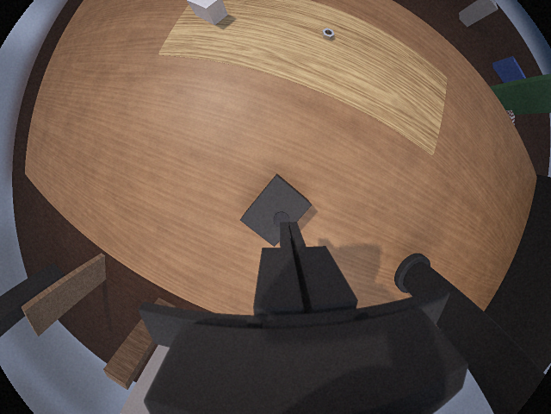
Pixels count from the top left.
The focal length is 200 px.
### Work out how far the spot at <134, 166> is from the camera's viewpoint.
0.305 meters

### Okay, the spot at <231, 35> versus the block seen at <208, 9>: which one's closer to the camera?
the block seen at <208, 9>

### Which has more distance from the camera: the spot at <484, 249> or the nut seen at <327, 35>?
the spot at <484, 249>

